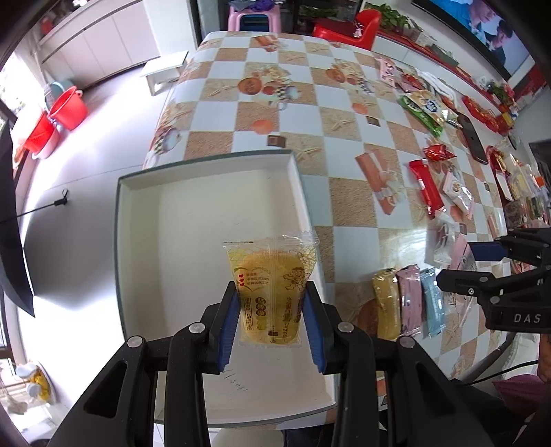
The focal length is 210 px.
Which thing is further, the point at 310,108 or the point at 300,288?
the point at 310,108

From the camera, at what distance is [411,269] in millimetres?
225

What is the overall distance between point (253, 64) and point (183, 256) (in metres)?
0.355

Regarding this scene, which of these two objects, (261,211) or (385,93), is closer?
(261,211)

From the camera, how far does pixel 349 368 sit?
55mm

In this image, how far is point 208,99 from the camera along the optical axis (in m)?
0.267

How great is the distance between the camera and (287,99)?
0.277 meters

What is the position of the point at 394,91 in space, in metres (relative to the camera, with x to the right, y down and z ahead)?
(0.259, -0.299, 0.313)

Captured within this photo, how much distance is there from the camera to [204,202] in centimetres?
22.6

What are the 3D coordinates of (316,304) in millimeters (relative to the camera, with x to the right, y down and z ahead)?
(21, 33, 95)

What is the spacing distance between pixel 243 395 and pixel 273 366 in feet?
0.162

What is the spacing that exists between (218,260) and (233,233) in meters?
0.032

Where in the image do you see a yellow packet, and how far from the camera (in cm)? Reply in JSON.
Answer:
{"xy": [270, 289], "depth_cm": 11.0}

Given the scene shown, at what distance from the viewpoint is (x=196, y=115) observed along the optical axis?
25.8 cm

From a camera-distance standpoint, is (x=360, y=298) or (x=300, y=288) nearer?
(x=300, y=288)

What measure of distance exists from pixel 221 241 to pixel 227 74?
293 millimetres

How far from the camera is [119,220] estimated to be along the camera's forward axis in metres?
0.186

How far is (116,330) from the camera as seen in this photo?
65.9cm
